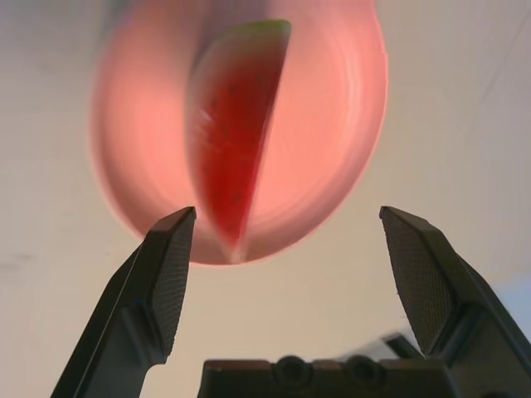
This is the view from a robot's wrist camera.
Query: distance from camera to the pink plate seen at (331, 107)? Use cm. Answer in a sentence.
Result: I'd say 23.6 centimetres.
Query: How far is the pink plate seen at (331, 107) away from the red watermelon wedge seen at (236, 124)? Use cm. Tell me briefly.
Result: roughly 7.4 centimetres
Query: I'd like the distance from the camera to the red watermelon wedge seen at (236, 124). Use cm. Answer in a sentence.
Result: The camera is 21.0 centimetres from the red watermelon wedge seen at (236, 124).
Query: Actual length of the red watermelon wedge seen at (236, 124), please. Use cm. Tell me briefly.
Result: 12.1 centimetres, roughly.
